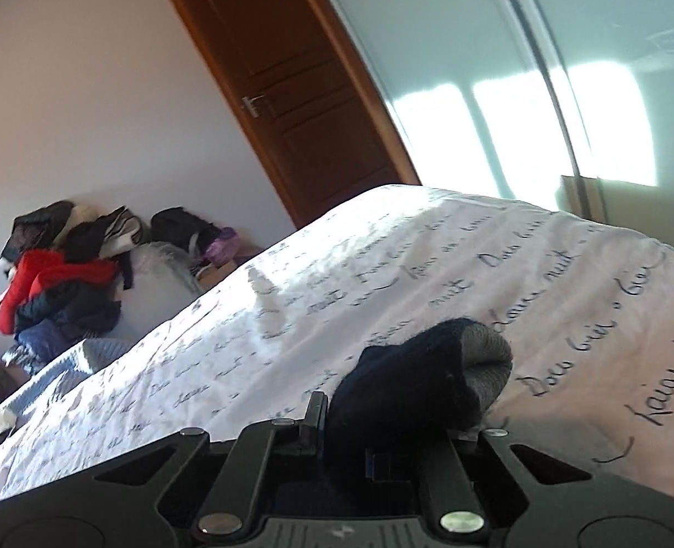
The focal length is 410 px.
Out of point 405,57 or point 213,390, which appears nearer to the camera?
point 213,390

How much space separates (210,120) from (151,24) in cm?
76.3

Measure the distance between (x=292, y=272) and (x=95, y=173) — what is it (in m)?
2.150

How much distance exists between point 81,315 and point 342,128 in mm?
1798

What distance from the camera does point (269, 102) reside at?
2273 millimetres

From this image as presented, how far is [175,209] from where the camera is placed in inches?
87.91

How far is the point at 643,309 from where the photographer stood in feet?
0.673

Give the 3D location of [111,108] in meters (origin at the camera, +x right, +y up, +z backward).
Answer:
(-1.319, 0.994, -2.038)

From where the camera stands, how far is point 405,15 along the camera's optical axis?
3.038 ft

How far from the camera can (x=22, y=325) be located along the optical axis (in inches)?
60.22

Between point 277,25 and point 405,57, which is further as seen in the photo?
point 277,25

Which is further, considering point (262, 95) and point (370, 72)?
point (262, 95)

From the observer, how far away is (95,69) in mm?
1944

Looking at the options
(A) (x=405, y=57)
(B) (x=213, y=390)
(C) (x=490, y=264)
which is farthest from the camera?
(A) (x=405, y=57)

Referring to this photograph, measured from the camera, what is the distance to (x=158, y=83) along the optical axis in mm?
2089

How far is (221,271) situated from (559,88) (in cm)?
181.7

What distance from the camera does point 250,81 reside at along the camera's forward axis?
2.208 m

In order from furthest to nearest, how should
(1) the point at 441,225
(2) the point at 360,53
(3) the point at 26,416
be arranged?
(2) the point at 360,53, (3) the point at 26,416, (1) the point at 441,225

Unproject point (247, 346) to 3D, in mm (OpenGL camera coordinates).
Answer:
(-95, -76, -429)

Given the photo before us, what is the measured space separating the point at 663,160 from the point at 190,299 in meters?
1.911

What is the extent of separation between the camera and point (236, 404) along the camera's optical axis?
336mm

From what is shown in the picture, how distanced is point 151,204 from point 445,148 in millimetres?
1773

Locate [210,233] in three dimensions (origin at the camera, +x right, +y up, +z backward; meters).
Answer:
(-0.682, 0.226, -2.159)
